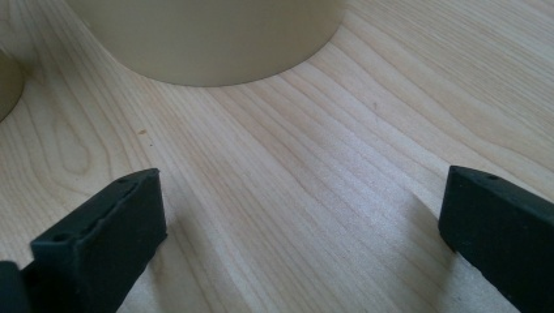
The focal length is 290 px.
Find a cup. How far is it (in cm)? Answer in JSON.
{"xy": [192, 42], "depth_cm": 10.0}
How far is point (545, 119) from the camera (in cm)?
11.5
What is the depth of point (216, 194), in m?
0.101
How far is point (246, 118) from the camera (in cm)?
11.6
